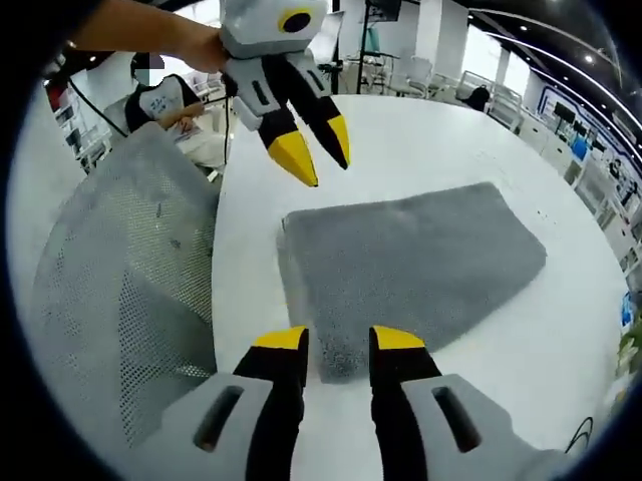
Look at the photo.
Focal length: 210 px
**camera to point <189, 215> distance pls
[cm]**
Roughly 23.7 centimetres.

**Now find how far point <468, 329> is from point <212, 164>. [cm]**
Roughly 102.3 centimetres.

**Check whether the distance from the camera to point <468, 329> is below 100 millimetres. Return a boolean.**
False

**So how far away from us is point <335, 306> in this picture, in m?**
Roughly 0.194 metres.

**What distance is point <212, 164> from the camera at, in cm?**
Roughly 81.2 centimetres.

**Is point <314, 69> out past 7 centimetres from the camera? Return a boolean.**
True

